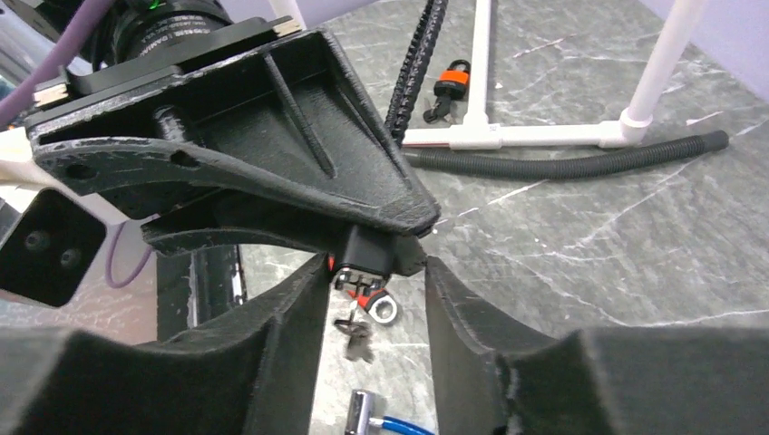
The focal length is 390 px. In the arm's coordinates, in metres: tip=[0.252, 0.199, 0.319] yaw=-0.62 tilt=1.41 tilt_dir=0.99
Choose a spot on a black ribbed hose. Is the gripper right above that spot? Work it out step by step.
Black ribbed hose: at (615, 162)
Spot straight below the gripper: (376, 265)
Offset right in the image ≈ 0.224 m
Offset up in the image ≈ 0.239 m
Image right, in the arm's axes = (cos(yaw), sin(yaw)) = (cos(-0.62), sin(-0.62)) = (0.814, -0.581)
Image up, in the arm's axes = (-sin(yaw), cos(yaw)) = (0.581, 0.814)
Move = offset right × image right + offset up × image up = 0.224 × (0.814, -0.581) + 0.239 × (0.581, 0.814) = (0.321, 0.064) m
Goal = tip + move = (0.252, 0.199) + (0.321, 0.064) = (0.573, 0.263) m
Length of the move = √(0.321² + 0.064²) = 0.327 m
Lined up (within 0.02 m)? 0.327 ≥ 0.02, so no
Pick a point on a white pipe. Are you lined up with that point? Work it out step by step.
White pipe: at (476, 117)
Spot straight below the gripper: (376, 265)
Offset right in the image ≈ 0.068 m
Offset up in the image ≈ 0.328 m
Image right, in the arm's axes = (cos(yaw), sin(yaw)) = (cos(-0.62), sin(-0.62)) = (0.814, -0.581)
Image up, in the arm's axes = (-sin(yaw), cos(yaw)) = (0.581, 0.814)
Move = offset right × image right + offset up × image up = 0.068 × (0.814, -0.581) + 0.328 × (0.581, 0.814) = (0.246, 0.227) m
Goal = tip + move = (0.252, 0.199) + (0.246, 0.227) = (0.498, 0.426) m
Length of the move = √(0.246² + 0.227²) = 0.335 m
Lined up (within 0.02 m)? 0.335 ≥ 0.02, so no
